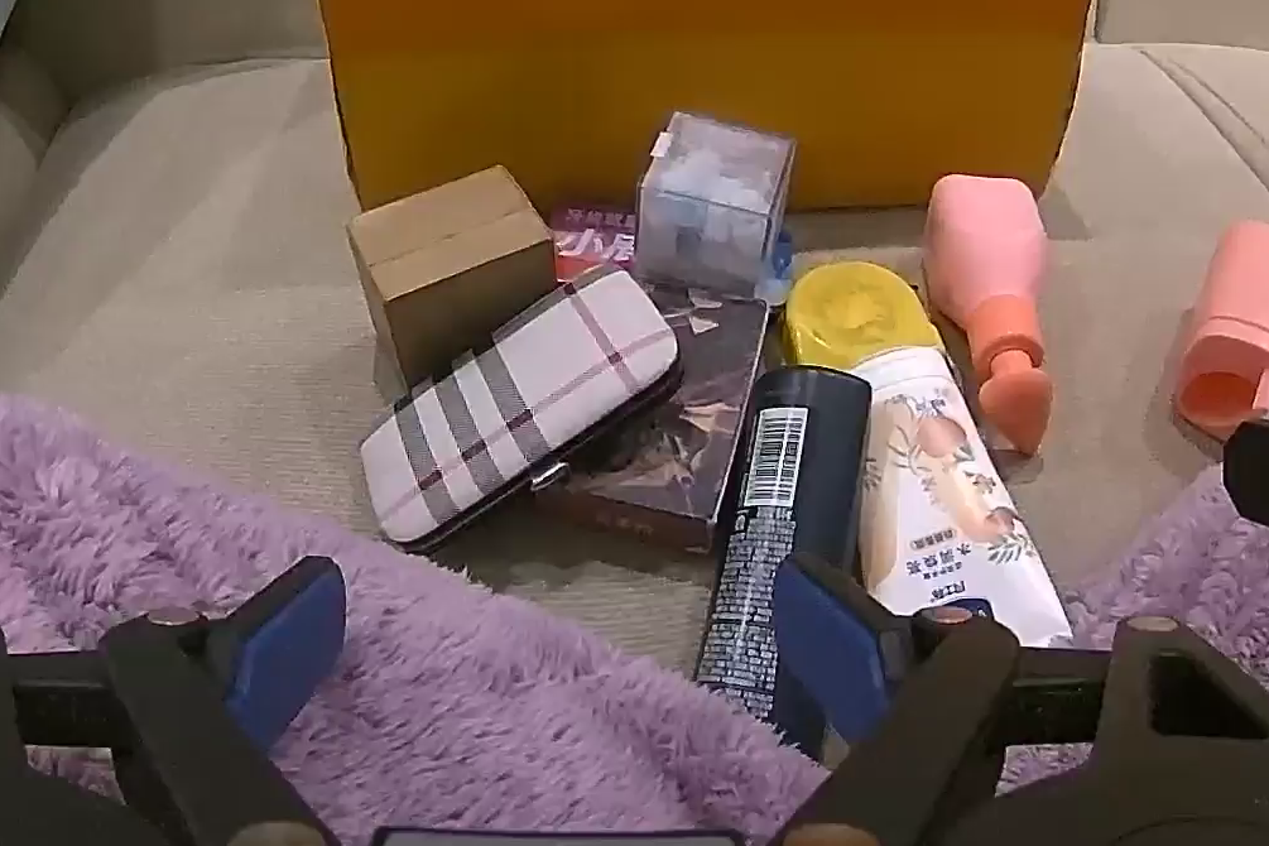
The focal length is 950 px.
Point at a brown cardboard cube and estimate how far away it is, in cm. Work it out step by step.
Position in the image: (448, 265)
Edges: (368, 308), (552, 243)
Size in pixels = sqrt((552 - 368)^2 + (308 - 243)^2) = 195 px
Real size ≈ 5.8 cm
Depth = focal length * real size / size in pixels = 950 * 5.8 / 195 = 28.3 cm
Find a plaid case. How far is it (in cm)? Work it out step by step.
Position in the image: (513, 409)
Edges: (374, 511), (656, 309)
Size in pixels = sqrt((656 - 374)^2 + (511 - 309)^2) = 347 px
Real size ≈ 10.4 cm
Depth = focal length * real size / size in pixels = 950 * 10.4 / 347 = 28.5 cm
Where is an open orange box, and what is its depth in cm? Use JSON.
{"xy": [703, 89], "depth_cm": 32.2}
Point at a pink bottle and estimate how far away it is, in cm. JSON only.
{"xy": [998, 288], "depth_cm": 29.2}
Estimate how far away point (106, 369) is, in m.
0.343
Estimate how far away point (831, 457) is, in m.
0.256
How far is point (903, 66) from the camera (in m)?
0.316
